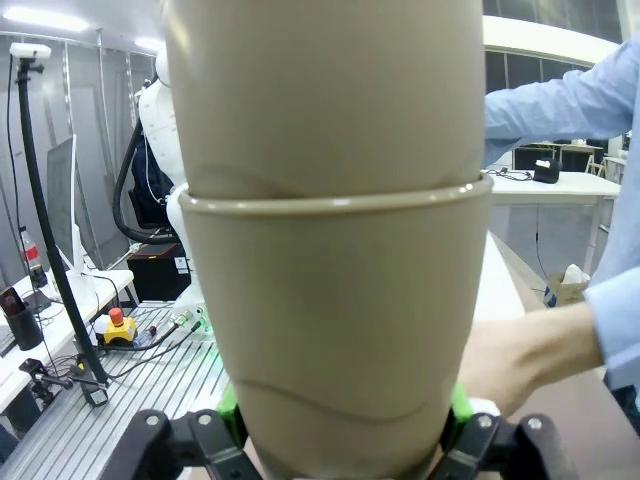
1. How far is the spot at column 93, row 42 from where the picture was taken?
123.5 inches from the camera.
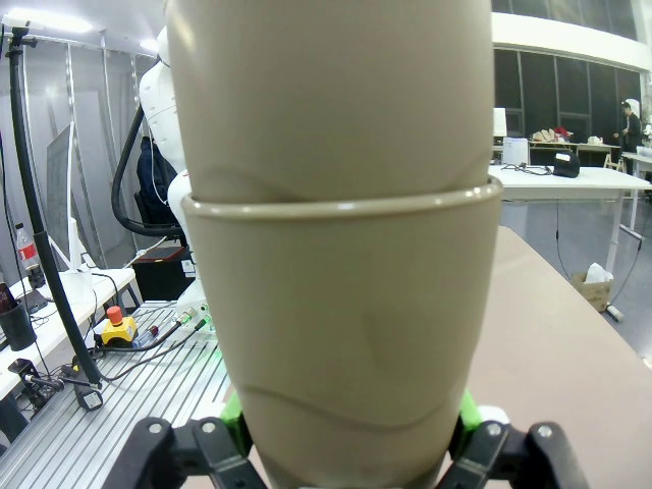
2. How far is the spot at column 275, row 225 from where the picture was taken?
2.4 inches from the camera.
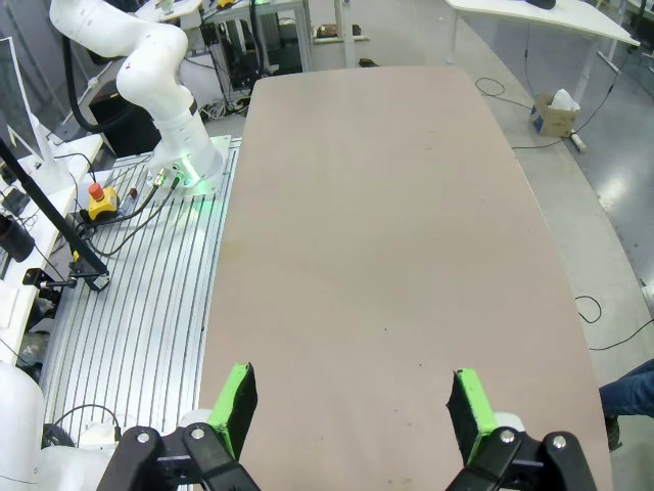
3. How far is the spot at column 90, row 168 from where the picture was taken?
37.0 inches from the camera.
